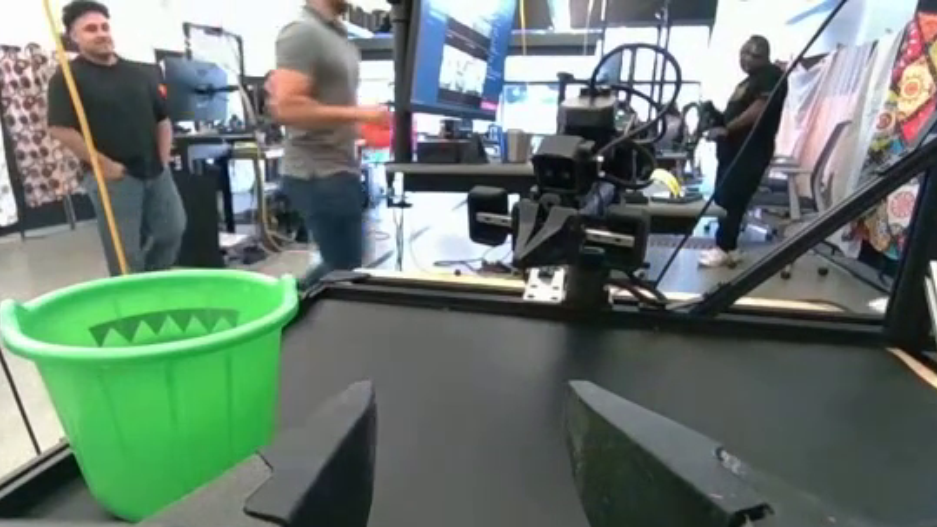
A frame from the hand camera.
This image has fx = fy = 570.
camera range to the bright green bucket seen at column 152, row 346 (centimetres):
29.1
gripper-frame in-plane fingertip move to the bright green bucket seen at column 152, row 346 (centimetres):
left by 15.1, down by 5.8
